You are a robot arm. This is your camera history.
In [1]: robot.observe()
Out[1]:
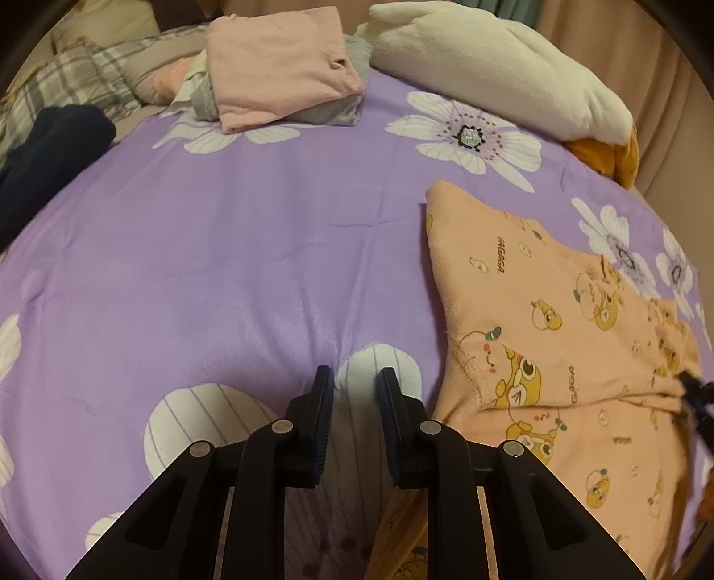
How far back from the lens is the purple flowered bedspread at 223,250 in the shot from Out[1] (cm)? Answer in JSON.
{"estimate_cm": 14.5}
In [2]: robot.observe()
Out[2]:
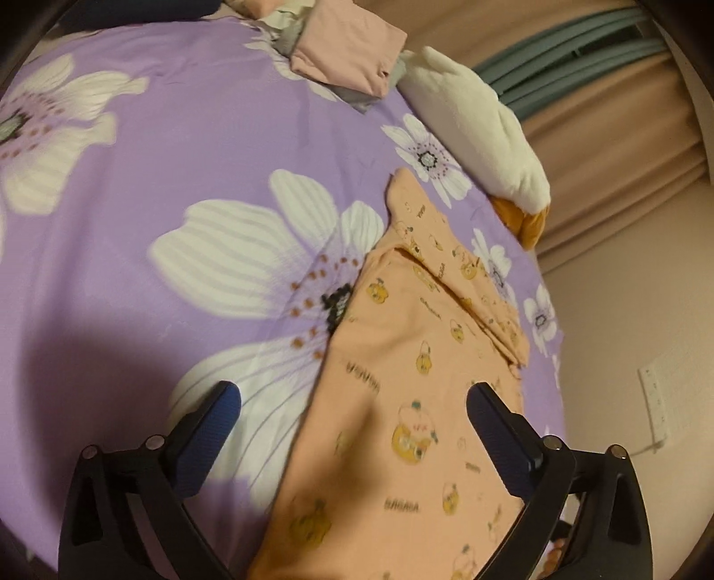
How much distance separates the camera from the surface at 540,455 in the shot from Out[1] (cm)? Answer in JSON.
{"estimate_cm": 9.3}
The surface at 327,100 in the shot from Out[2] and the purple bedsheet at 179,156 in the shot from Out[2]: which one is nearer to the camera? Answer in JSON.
{"estimate": "purple bedsheet at 179,156 in the shot from Out[2]"}
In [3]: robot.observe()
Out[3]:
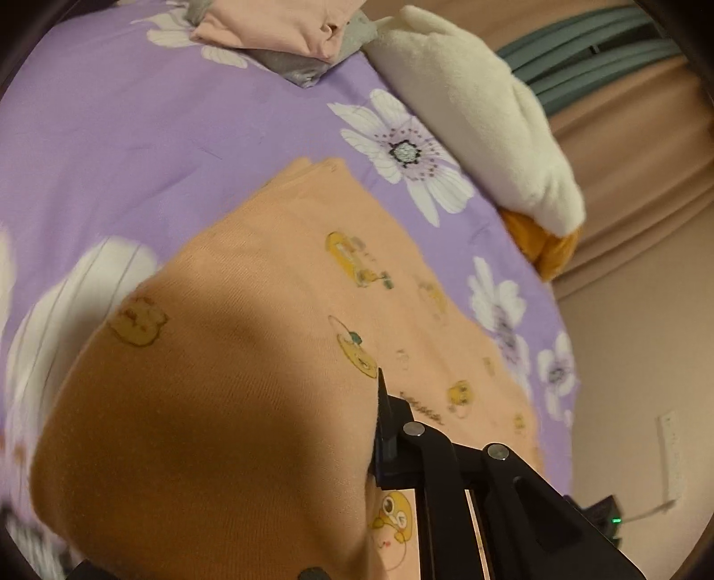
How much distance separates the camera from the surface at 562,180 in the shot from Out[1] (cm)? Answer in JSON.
{"estimate_cm": 30.9}
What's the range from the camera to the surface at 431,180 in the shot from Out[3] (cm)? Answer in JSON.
{"estimate_cm": 36.8}
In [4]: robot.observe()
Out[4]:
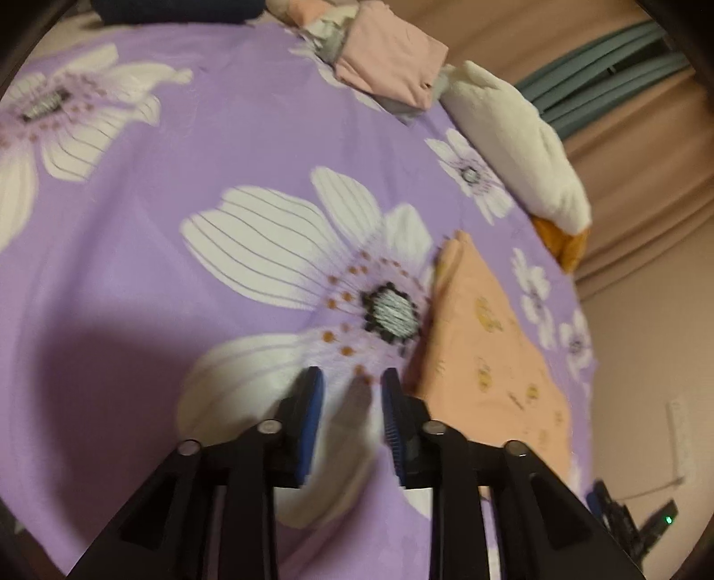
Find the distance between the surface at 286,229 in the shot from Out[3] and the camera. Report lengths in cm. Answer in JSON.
{"estimate_cm": 12.7}
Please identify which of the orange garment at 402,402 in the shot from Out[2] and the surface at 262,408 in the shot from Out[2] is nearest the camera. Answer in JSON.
{"estimate": "surface at 262,408 in the shot from Out[2]"}
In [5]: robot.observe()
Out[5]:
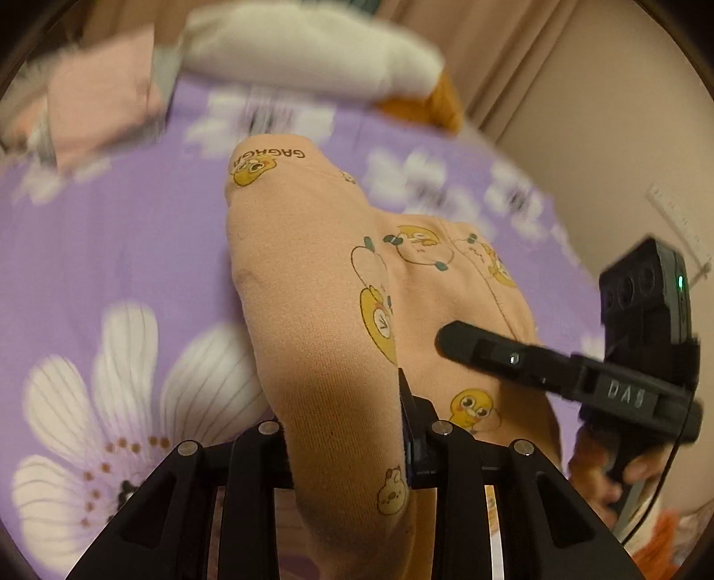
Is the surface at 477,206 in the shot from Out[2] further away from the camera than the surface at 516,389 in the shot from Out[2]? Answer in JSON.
{"estimate": true}
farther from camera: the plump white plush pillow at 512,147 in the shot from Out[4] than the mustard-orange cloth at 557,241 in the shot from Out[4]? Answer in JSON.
{"estimate": false}
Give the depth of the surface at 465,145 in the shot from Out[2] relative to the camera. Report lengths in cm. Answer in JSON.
{"estimate_cm": 50.6}
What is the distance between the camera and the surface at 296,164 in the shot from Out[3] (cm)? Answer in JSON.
{"estimate_cm": 16.6}
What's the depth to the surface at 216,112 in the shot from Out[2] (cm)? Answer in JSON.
{"estimate_cm": 16.0}
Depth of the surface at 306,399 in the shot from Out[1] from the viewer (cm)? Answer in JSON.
{"estimate_cm": 9.3}
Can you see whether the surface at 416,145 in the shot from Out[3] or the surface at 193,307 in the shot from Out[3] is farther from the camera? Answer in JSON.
{"estimate": "surface at 416,145 in the shot from Out[3]"}
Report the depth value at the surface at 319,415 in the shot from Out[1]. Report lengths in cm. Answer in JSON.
{"estimate_cm": 8.4}
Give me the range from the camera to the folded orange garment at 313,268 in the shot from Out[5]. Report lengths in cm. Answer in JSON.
{"estimate_cm": 8.3}
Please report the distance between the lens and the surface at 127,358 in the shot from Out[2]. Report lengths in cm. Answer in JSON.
{"estimate_cm": 7.7}
